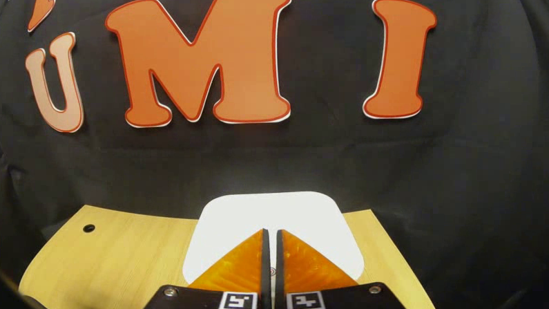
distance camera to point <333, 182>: 20.0 inches.
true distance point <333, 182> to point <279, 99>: 10.3 inches.
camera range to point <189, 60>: 12.9 inches.
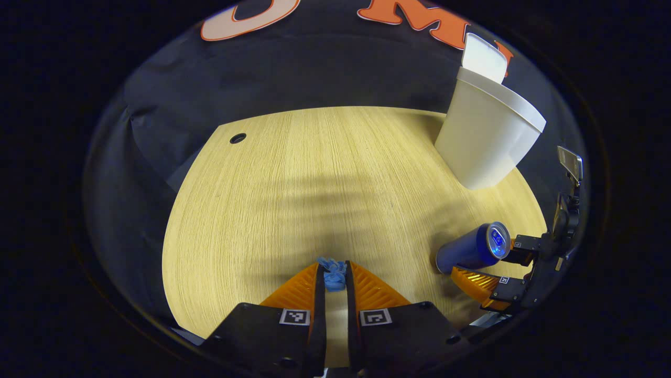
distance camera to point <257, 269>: 7.2 inches.
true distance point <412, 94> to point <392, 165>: 14.6 inches.
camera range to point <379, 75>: 14.1 inches.
